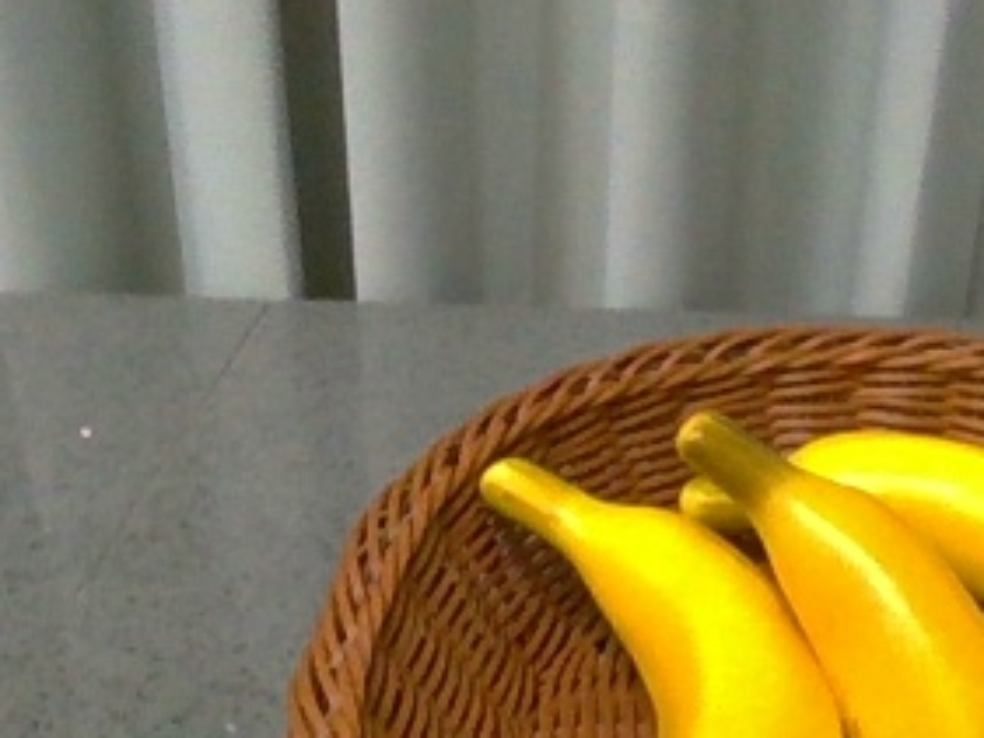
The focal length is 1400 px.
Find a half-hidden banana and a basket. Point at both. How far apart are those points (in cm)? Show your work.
Half-hidden banana: at (744, 697), depth ≈ 29.6 cm
Basket: at (470, 701), depth ≈ 33.5 cm
Gap across the image ≈ 5.9 cm
Depth gap = 33.5 − 29.6 = 3.9 cm
Straight-line distance = √(gap across the image² + depth gap²) = √(5.9² + 3.9²) = 7.1 cm
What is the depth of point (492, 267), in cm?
65.9
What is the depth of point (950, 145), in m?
0.595
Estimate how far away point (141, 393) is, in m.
0.546
